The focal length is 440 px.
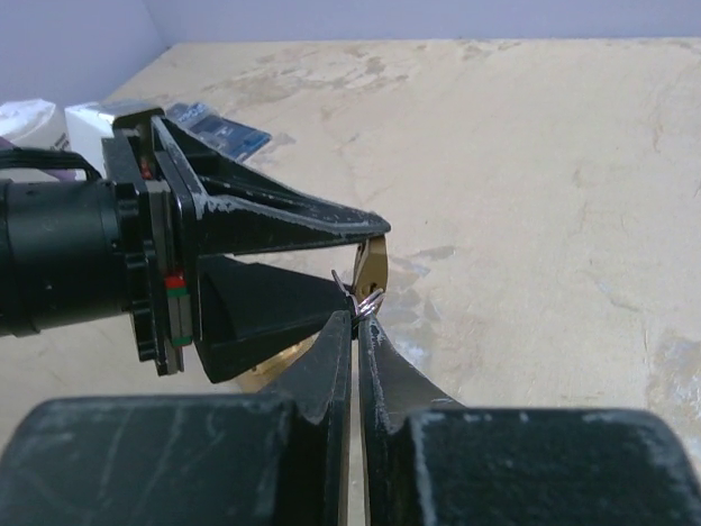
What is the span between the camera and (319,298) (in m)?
0.203

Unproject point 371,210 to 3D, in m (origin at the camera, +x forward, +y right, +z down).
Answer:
(0.393, 0.018, -0.046)

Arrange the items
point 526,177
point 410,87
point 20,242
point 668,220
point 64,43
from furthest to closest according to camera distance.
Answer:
1. point 64,43
2. point 410,87
3. point 526,177
4. point 668,220
5. point 20,242

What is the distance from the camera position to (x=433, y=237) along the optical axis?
358mm

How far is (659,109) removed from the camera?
40.8cm

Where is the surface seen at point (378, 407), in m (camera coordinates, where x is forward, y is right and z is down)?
(0.073, 0.005, 0.024)

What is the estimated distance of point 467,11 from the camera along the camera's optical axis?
0.555 metres

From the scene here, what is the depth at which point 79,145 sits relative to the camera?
0.751 feet

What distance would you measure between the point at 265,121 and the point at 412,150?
19.5 centimetres

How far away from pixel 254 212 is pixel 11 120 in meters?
0.358

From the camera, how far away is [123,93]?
2.187ft

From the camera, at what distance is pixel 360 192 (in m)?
0.411

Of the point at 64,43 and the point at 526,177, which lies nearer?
the point at 526,177

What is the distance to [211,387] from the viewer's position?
1.002ft

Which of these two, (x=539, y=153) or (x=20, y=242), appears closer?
(x=20, y=242)

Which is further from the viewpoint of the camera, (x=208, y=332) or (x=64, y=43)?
(x=64, y=43)

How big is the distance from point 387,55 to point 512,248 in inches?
14.61

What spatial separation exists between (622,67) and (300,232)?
0.475 m

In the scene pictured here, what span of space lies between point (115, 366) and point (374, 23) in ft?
1.772

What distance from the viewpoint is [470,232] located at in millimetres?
354

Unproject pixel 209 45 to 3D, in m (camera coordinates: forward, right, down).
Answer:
(0.730, -0.232, -0.357)

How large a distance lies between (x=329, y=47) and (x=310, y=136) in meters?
0.221

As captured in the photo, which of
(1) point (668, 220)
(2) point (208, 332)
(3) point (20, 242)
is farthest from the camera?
(1) point (668, 220)
